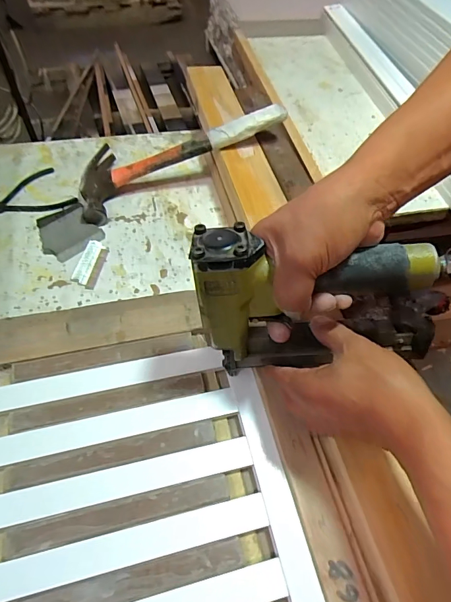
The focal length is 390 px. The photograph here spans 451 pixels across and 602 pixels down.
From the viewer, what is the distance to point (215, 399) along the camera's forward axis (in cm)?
36.9

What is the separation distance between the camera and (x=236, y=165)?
51.8cm

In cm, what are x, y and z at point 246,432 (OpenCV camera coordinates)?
(1.9, 11.7, 35.4)

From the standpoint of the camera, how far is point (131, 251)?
0.50 metres

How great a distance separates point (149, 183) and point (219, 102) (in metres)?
0.16

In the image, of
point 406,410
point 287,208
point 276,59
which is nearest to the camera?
point 406,410

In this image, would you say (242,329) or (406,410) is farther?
(242,329)

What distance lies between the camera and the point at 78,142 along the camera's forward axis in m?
0.62

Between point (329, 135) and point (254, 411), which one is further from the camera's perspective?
point (329, 135)

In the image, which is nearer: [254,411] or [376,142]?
[376,142]

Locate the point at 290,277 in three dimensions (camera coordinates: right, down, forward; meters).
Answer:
(0.043, -0.016, 0.262)

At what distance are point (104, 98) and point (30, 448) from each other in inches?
73.89

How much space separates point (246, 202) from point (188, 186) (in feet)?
0.46

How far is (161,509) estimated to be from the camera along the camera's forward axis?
31.4 centimetres

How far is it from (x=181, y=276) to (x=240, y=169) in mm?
162

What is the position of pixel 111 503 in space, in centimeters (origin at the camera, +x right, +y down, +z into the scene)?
(-9.1, 16.1, 31.4)

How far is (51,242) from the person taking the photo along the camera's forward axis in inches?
19.59

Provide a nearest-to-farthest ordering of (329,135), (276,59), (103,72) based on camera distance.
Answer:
(329,135)
(276,59)
(103,72)

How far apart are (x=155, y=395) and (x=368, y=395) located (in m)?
0.19

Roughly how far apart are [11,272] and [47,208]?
0.360ft

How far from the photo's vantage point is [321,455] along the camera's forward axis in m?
0.34

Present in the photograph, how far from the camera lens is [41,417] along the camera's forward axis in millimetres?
348

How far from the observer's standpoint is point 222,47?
2.12m
